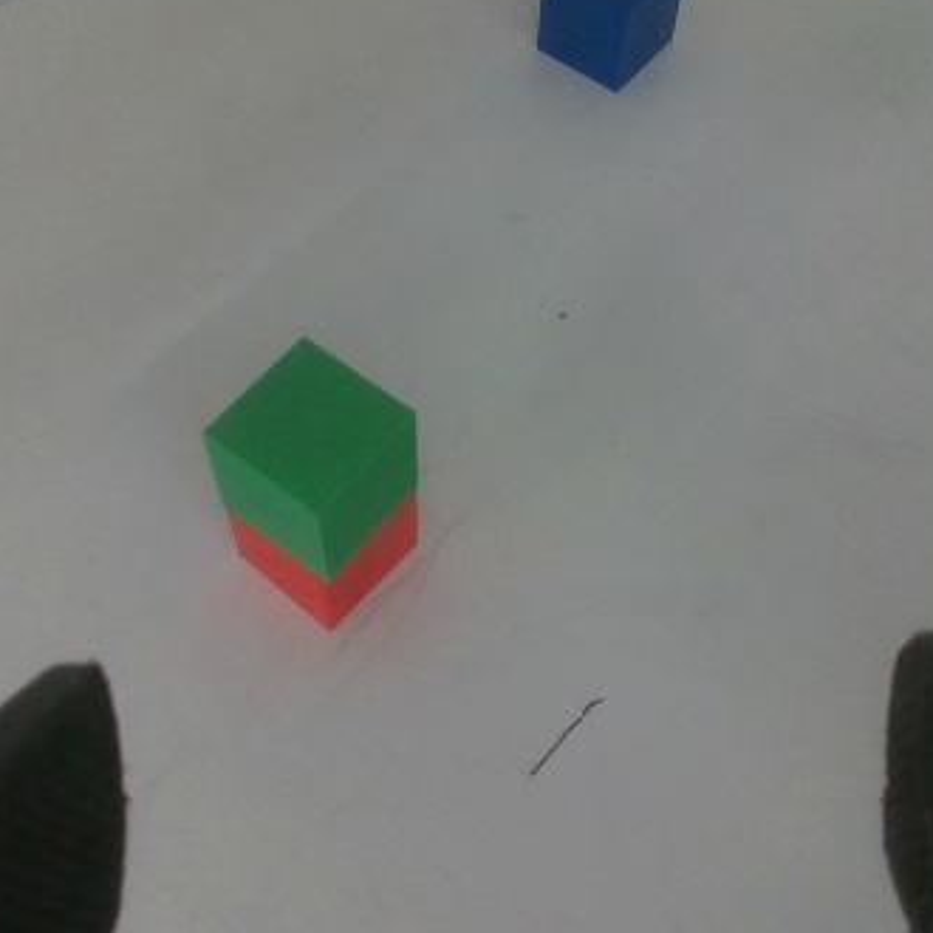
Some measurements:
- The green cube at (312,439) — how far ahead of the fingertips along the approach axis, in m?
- Roughly 0.288 m.
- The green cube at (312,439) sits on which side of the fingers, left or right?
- Left.
